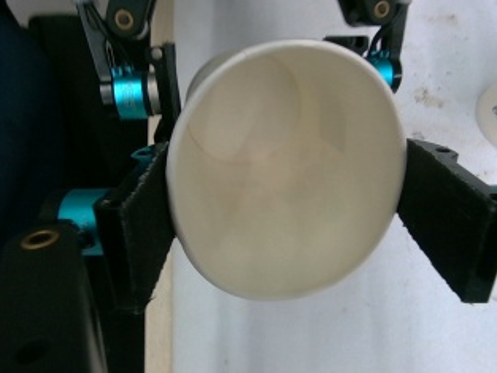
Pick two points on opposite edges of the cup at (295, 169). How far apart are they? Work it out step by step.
True span: about 6.7 cm
Endpoints: (167, 169), (404, 169)
Span in the image = 404 - 167 = 237 px
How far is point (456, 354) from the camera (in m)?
0.196
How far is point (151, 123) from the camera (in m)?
0.223
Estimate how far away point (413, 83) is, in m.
0.244
